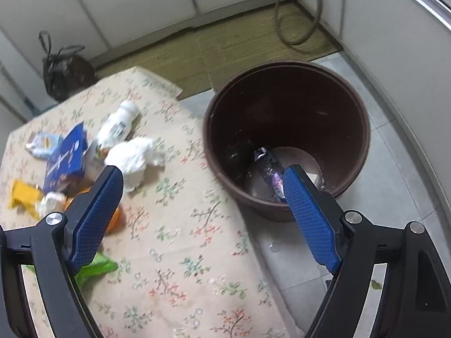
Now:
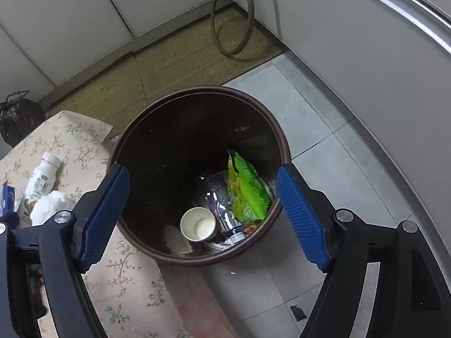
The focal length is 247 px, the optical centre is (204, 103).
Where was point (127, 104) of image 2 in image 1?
[185, 74]
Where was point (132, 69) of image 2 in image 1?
[191, 43]
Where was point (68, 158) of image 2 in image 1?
[147, 109]
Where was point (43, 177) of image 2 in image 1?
[121, 124]
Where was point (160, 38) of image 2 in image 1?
[222, 18]
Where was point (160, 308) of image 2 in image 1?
[245, 258]
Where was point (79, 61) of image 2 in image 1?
[139, 26]
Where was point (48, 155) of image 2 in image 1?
[128, 103]
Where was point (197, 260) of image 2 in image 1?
hidden
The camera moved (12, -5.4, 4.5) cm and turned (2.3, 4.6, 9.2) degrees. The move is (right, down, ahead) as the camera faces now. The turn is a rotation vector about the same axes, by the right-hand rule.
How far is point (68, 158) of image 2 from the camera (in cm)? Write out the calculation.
In image 1: (147, 109)
Lens distortion: too large to triangulate
Depth ≈ 41.9 cm
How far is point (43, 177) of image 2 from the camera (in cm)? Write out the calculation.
In image 1: (121, 124)
Lens distortion: too large to triangulate
Depth ≈ 36.5 cm
